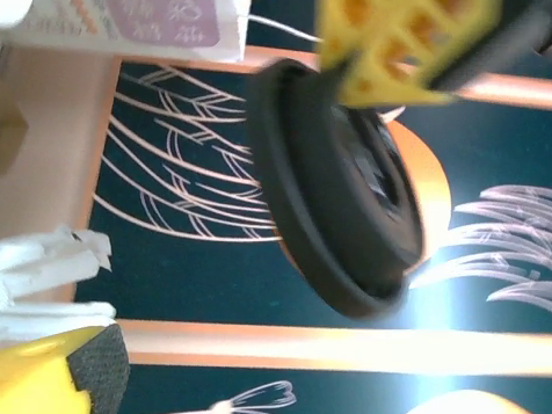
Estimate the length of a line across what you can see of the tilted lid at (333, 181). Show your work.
True span ≈ 7.9 cm
Opposite edges: (284, 60), (387, 312)
Apparent span = √((387 - 284)² + (312 - 60)²) = 272 px
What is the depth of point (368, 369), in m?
0.50
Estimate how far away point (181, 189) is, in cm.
53.1
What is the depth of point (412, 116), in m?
0.61
